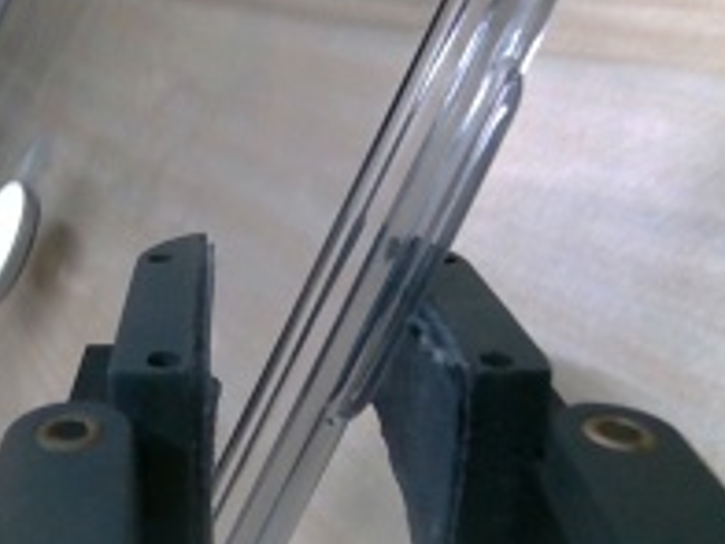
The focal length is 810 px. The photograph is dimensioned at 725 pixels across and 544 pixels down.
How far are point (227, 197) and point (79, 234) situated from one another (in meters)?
0.060

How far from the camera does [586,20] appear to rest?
0.126 m

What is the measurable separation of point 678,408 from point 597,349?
12mm

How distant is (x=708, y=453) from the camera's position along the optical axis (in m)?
0.099

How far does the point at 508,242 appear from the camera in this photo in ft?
0.402

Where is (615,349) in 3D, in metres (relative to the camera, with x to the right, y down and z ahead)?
(0.031, 0.010, 0.109)

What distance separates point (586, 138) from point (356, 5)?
0.205ft

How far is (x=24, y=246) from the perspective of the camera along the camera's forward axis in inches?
8.63

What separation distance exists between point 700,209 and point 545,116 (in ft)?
0.090

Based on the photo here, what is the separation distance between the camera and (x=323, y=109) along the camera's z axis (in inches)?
6.17

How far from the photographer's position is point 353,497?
4.53 inches

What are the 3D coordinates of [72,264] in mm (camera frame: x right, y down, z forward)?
(-76, -2, 202)

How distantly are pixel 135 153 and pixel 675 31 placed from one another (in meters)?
0.130

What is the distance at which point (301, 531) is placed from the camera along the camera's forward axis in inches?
4.44

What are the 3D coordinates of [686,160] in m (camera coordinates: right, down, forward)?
(0.041, -0.014, 0.111)

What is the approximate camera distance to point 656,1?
0.395 ft

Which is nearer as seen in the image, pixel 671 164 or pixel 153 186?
pixel 671 164

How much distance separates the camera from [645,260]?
0.361 ft
